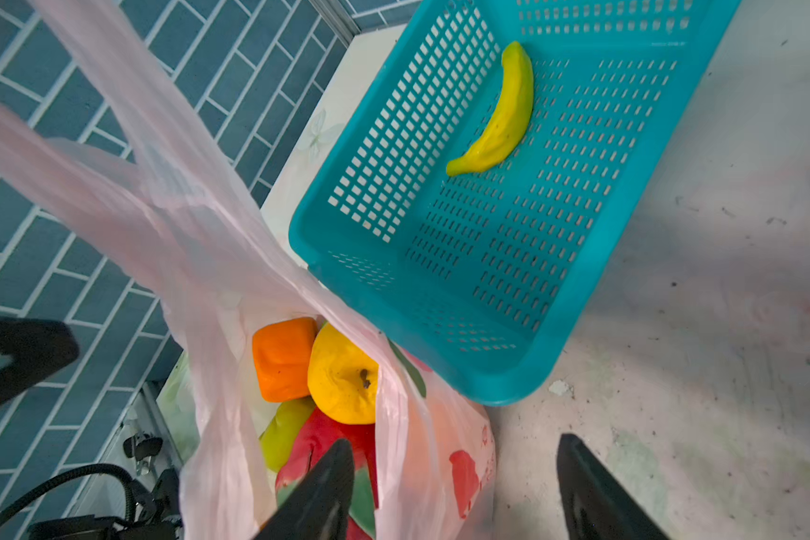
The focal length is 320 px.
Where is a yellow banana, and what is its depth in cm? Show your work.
Pixel: (506, 128)
Edges: (475, 172), (530, 60)
Size in the image = √((530 − 475)² + (172 − 60)²) = 125 px
Actual size ≈ 12.1 cm
Depth = focal length × actual size ÷ size in the image = 320 × 12.1 ÷ 125 = 31.0 cm
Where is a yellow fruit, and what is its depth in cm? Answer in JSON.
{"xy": [343, 373], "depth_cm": 21.0}
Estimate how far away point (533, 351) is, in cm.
15.1
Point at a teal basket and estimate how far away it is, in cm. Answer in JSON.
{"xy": [465, 262], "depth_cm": 31.1}
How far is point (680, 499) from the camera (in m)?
0.186
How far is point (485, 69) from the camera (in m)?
0.357
